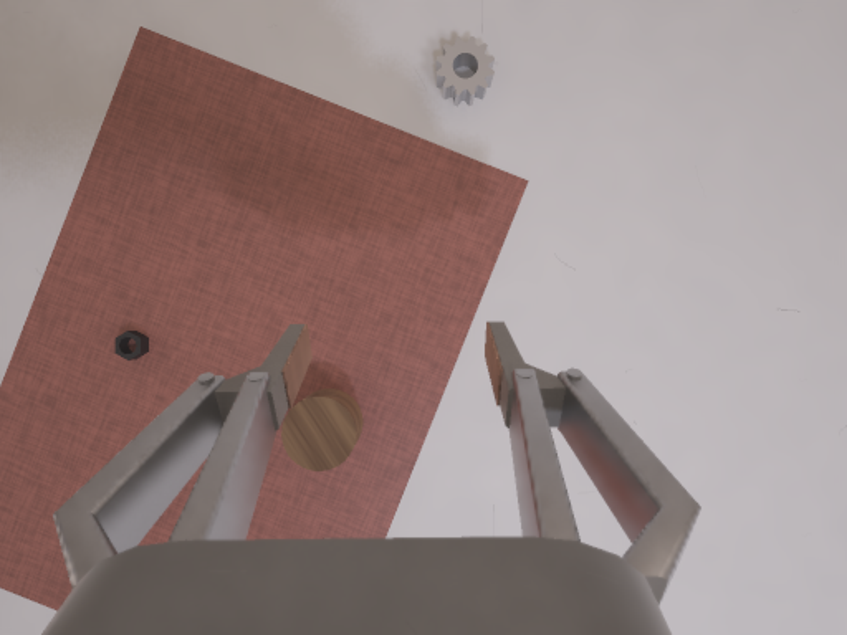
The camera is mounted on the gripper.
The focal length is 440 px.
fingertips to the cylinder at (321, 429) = left: 4.8cm / down: 8.6cm / forward: 4.6cm
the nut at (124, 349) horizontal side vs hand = left
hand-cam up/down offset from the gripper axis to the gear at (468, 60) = up: 10.4cm
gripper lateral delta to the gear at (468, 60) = right: 3.9cm
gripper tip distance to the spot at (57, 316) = 24.9cm
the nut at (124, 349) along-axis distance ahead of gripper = 8.8cm
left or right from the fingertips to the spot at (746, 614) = right
